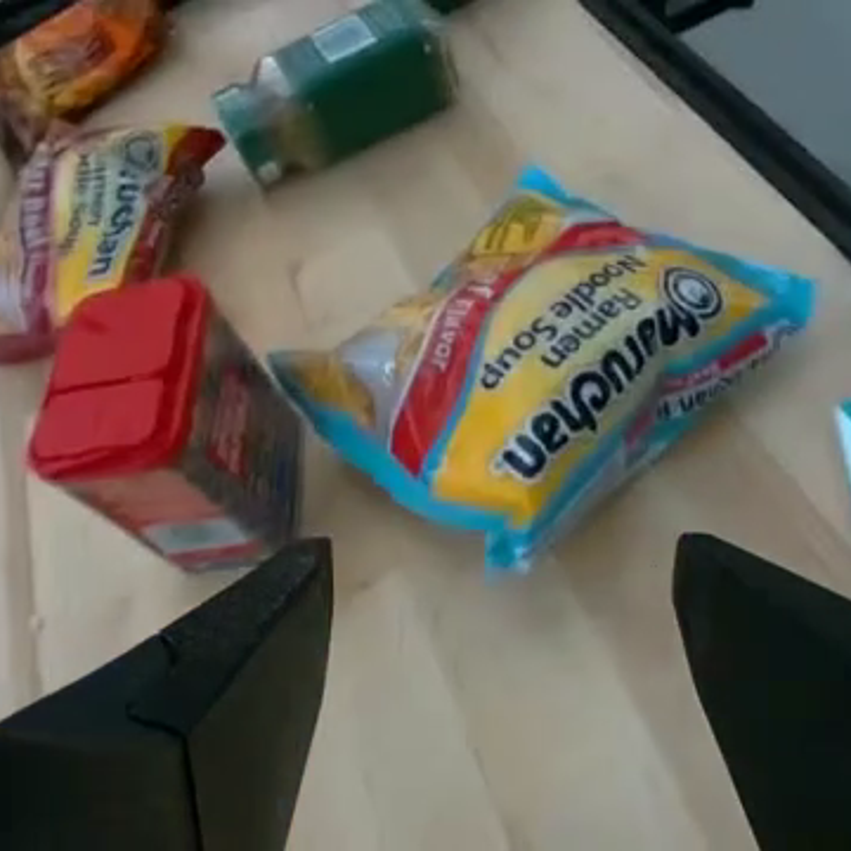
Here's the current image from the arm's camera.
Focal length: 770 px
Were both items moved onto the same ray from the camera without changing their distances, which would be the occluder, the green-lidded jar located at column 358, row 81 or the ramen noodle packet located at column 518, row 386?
the ramen noodle packet

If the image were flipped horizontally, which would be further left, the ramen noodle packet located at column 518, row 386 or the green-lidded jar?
the ramen noodle packet

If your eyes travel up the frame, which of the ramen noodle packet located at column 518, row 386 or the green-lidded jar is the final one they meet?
the green-lidded jar

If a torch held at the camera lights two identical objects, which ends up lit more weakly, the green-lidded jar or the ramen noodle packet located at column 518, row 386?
the green-lidded jar

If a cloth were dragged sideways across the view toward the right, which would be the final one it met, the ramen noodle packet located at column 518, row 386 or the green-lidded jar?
the ramen noodle packet

